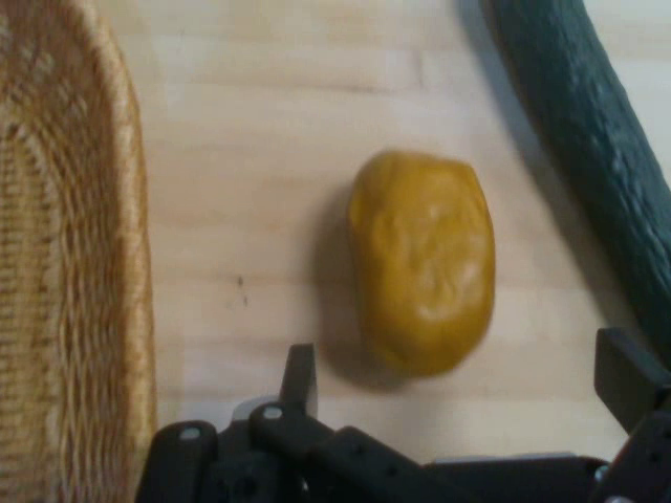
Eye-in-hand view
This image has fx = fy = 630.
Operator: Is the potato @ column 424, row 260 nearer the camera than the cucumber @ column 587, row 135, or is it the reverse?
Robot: the potato
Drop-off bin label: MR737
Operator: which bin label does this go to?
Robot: MR737
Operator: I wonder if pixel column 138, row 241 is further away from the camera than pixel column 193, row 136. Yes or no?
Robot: no
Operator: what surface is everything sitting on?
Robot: light wooden tabletop
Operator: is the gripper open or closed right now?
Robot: It's open, with its fingers spread wide apart.
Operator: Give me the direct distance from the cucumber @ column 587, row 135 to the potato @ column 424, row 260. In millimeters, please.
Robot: 105 mm
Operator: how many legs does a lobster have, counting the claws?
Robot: ten
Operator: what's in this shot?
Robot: A yellow-brown lumpy object sits between a woven basket and a long dark green cucumber-like item, with black gripper parts along the bottom edge.
